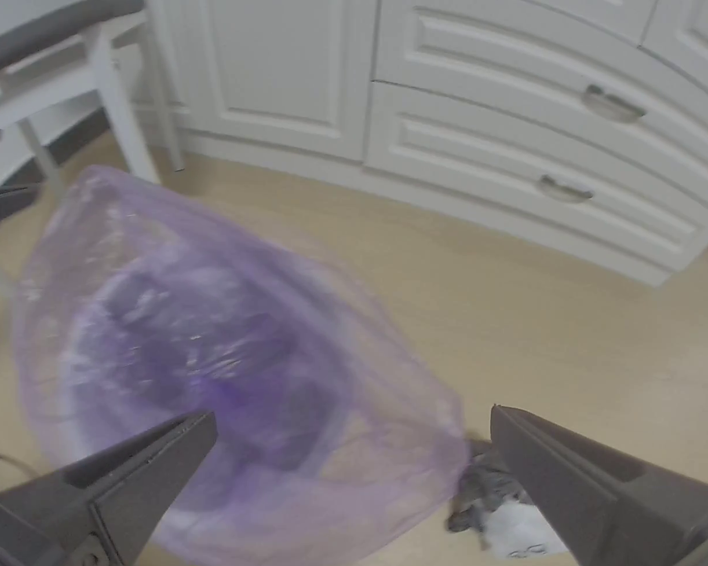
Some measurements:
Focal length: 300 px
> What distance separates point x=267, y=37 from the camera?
Looks like 430 mm.
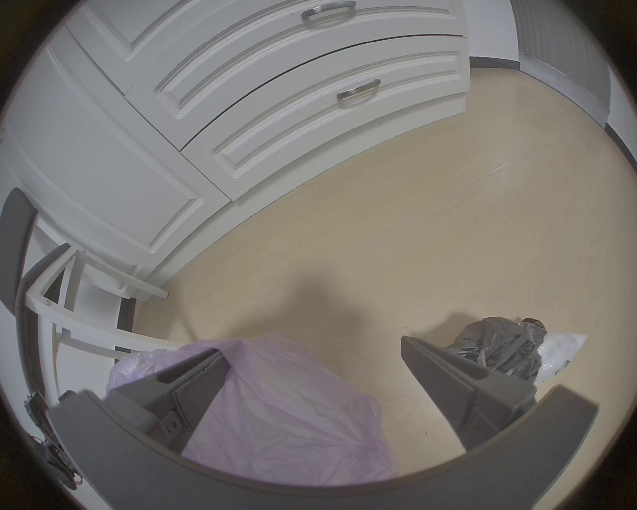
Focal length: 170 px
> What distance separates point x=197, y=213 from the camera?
Looks like 406 mm.
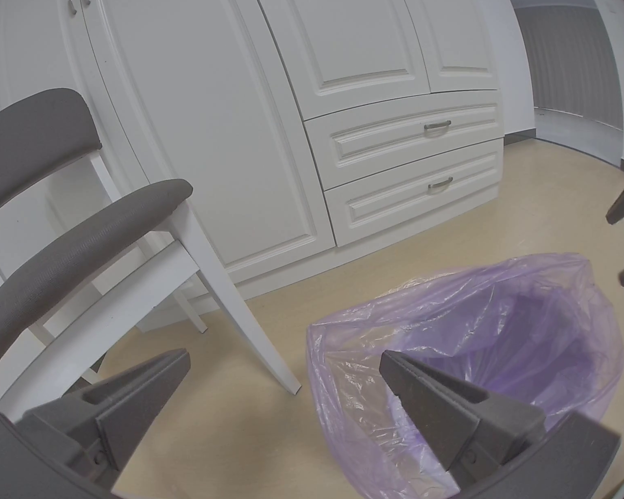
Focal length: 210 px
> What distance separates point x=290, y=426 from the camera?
Looks like 331 mm.
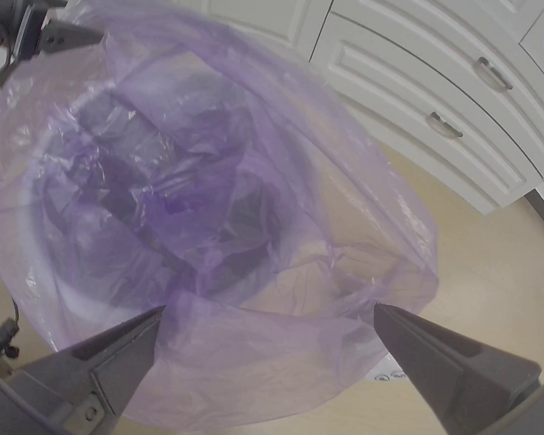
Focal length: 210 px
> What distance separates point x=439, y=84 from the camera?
Looks like 359 mm.
